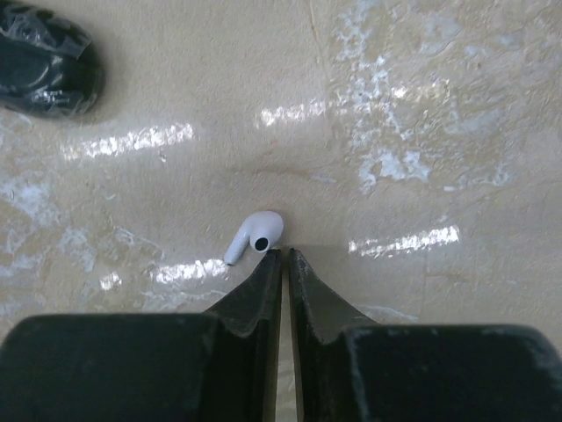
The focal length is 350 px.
Operator: Relative to my fingertips, how far to the side is the white earbud in cm? Round it. Spell it out.
Robot: Left one centimetre.
